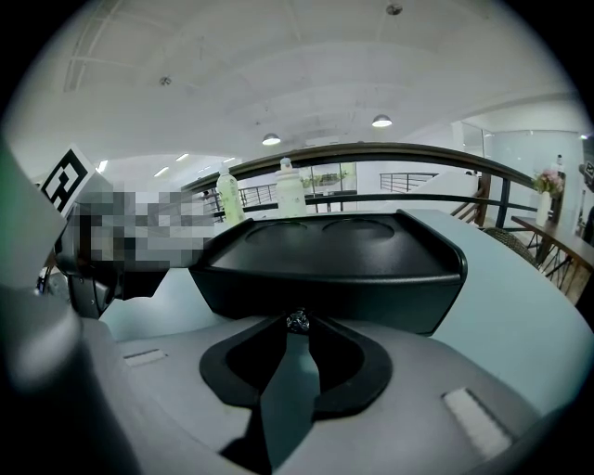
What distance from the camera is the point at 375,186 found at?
18.796 feet

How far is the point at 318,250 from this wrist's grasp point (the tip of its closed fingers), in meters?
0.054

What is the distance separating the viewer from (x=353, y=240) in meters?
0.131

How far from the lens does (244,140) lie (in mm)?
3891

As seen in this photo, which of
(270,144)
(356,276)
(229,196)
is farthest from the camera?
(270,144)

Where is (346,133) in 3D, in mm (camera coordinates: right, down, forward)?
(1937, -4189, 4562)

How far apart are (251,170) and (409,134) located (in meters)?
5.150

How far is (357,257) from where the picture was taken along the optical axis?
4.09 inches

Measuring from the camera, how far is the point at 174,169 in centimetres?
418.8

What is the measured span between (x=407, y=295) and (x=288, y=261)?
9.1 centimetres

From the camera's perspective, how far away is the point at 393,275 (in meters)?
0.078

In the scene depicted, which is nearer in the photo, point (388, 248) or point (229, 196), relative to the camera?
point (388, 248)

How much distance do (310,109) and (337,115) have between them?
99.0cm

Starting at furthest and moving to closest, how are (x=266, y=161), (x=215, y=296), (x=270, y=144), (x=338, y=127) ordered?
(x=338, y=127) → (x=270, y=144) → (x=266, y=161) → (x=215, y=296)

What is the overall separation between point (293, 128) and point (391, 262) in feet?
17.724

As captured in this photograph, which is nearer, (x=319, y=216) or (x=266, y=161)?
(x=319, y=216)

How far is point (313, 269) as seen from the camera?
0.099 metres

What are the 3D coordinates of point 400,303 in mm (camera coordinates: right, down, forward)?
(71, 44, 79)

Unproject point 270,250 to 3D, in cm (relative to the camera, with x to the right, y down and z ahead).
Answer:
(-2.6, 1.0, 13.7)

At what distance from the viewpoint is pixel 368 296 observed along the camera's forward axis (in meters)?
0.083

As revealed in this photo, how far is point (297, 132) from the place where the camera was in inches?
165.79

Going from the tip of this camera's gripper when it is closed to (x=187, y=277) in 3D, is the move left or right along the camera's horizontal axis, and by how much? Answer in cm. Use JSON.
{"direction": "left", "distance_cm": 22.4}

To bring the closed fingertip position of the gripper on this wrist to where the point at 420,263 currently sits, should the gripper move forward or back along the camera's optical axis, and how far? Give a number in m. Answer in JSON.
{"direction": "back", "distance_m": 0.025}

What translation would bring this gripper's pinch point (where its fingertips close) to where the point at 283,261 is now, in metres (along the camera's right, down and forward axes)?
(-0.004, -0.035, 0.008)

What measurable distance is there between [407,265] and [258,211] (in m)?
0.759

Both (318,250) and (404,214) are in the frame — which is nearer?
(318,250)

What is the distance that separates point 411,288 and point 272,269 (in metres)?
0.098
